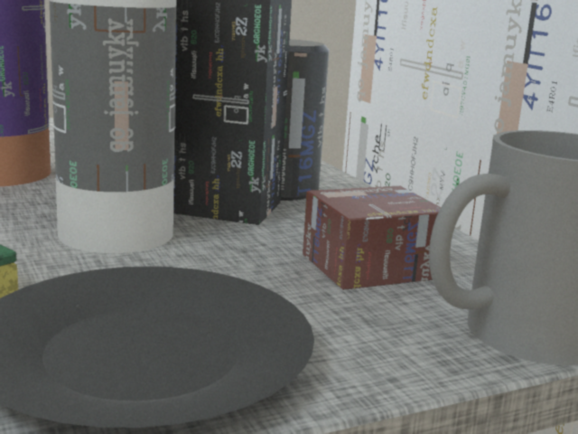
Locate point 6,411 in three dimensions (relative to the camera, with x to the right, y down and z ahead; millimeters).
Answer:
(-113, 78, 307)

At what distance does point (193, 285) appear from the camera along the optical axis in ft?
1.35

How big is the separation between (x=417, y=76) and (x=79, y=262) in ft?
1.81

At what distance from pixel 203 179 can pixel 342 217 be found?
0.483ft

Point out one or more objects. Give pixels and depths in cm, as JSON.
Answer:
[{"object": "box", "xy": [369, 235], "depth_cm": 44.0}, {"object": "mug", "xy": [519, 248], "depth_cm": 36.5}]

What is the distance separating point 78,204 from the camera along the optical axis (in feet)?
1.56

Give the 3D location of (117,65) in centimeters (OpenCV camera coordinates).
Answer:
(-10.0, -8.8, 44.6)

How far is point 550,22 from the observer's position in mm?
706

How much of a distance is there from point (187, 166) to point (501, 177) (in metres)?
0.26

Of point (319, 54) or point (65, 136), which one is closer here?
point (65, 136)

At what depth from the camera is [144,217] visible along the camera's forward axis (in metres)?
0.48

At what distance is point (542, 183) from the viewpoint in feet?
1.15

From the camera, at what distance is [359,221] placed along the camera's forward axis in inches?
17.12

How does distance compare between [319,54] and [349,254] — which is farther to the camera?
[319,54]

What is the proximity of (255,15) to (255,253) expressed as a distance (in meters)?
0.16

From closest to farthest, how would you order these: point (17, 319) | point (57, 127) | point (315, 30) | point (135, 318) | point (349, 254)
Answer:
point (17, 319) → point (135, 318) → point (349, 254) → point (57, 127) → point (315, 30)

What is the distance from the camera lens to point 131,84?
452 mm

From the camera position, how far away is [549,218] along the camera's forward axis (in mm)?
354
